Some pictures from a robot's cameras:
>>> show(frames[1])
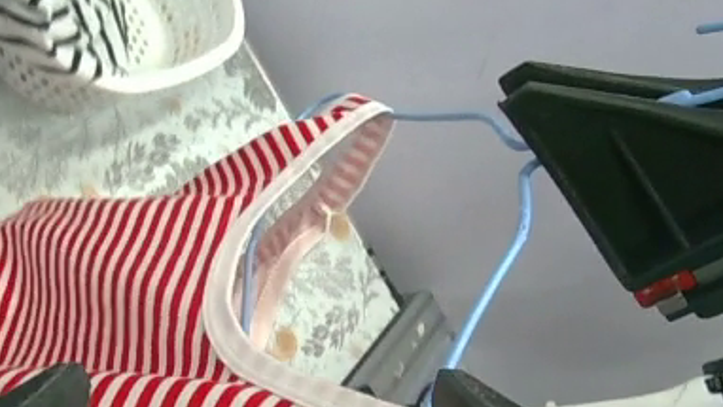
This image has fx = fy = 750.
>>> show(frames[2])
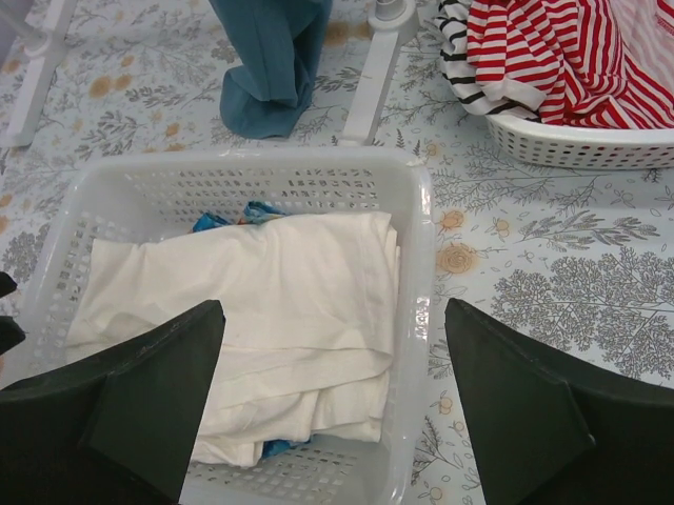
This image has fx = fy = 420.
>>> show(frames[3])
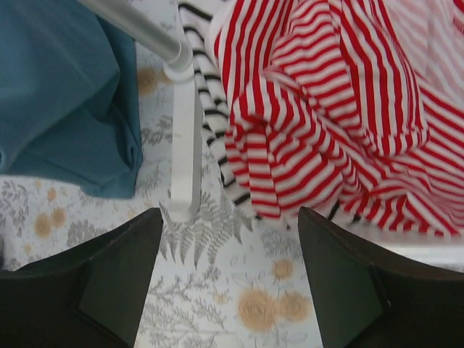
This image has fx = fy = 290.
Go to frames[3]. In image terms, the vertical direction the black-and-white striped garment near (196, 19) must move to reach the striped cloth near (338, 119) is down.
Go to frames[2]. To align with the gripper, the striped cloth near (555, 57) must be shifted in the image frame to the left.
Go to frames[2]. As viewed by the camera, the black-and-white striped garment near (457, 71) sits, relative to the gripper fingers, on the right.
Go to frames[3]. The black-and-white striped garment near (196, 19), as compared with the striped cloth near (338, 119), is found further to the left in the image.
